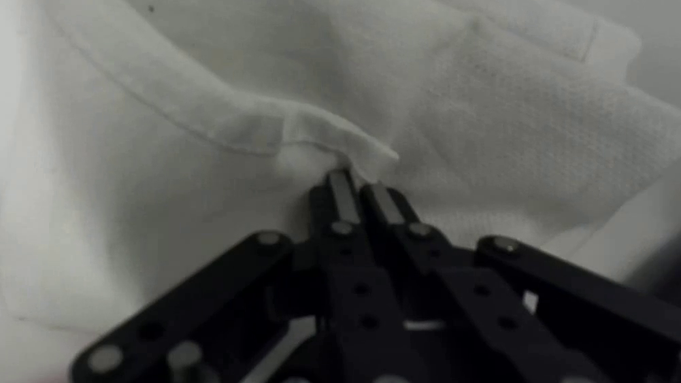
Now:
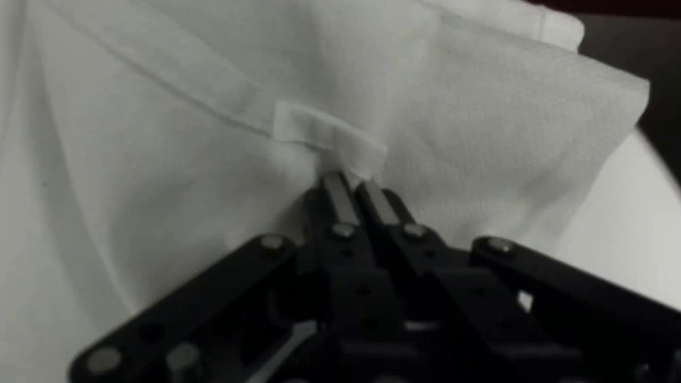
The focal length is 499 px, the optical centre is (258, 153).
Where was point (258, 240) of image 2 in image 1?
on the gripper
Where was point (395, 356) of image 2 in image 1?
on the gripper
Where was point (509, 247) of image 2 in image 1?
on the gripper
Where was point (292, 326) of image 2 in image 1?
on the gripper
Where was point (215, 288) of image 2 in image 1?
on the gripper
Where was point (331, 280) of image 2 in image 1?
on the gripper
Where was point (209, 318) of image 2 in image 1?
on the gripper
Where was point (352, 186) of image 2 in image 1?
moved
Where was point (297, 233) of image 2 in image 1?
moved
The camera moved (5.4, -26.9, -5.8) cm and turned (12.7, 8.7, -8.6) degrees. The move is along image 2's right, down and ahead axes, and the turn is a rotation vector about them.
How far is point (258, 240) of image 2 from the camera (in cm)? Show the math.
Same point in image 1: it moves with the camera, so can't triangulate
Depth ≈ 12.0 cm
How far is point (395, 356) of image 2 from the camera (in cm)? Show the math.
Same point in image 1: it moves with the camera, so can't triangulate
Depth ≈ 7.8 cm
